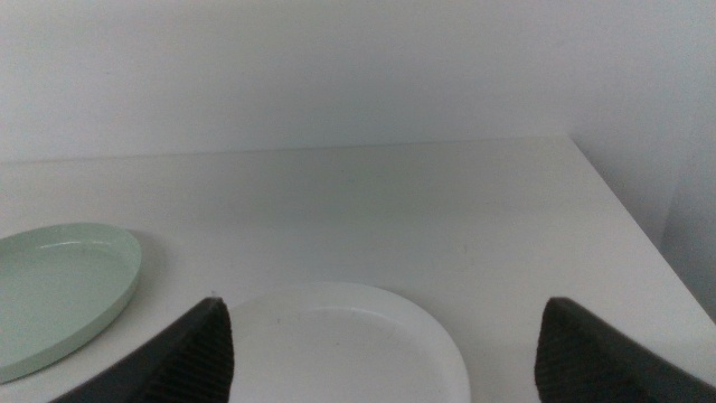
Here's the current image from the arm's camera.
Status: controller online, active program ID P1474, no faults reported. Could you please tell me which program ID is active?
The active program ID is P1474.
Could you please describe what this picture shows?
A pale green dish and a white dish sit on a light surface in front of a plain pale wall, with two dark gripper fingers reaching in from the bottom corners.
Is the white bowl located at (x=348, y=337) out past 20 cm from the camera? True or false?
True
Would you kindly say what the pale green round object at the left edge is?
It looks like a shallow plate or dish with a raised rim.
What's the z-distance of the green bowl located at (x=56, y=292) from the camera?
Roughly 41.9 cm
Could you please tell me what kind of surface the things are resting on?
A plain, pale flat surface.
